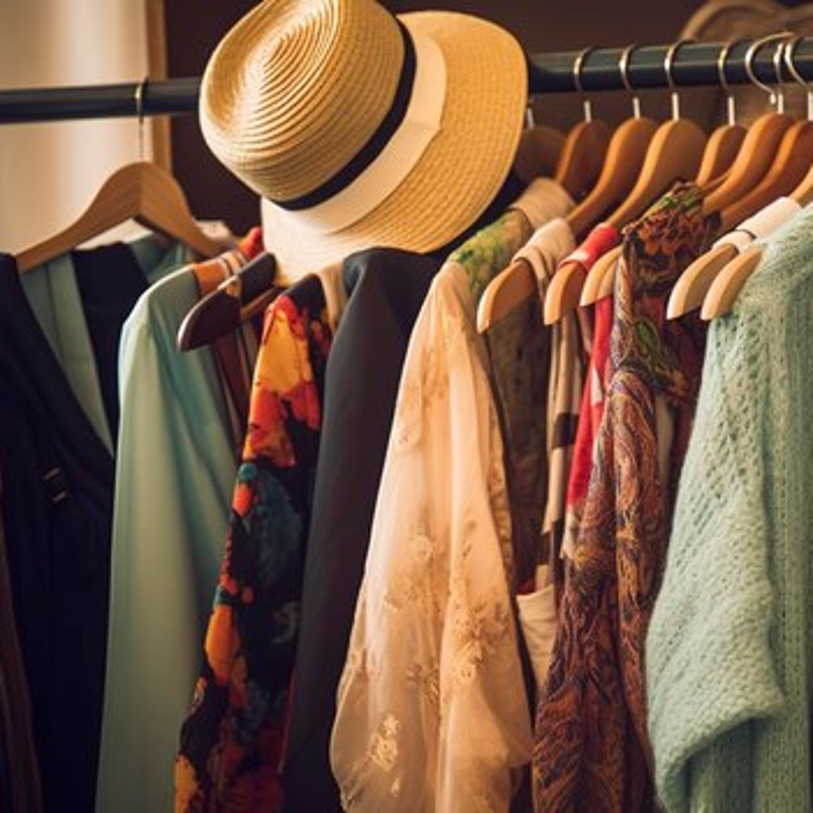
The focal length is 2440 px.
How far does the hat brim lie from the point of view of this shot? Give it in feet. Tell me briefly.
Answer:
Somewhere near 7.2 feet.
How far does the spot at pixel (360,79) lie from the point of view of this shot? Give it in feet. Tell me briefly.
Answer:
Somewhere near 6.9 feet.
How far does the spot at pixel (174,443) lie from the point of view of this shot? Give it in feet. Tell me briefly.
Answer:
Somewhere near 7.0 feet.
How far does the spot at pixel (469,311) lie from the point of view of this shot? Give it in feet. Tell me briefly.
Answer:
Somewhere near 6.7 feet.
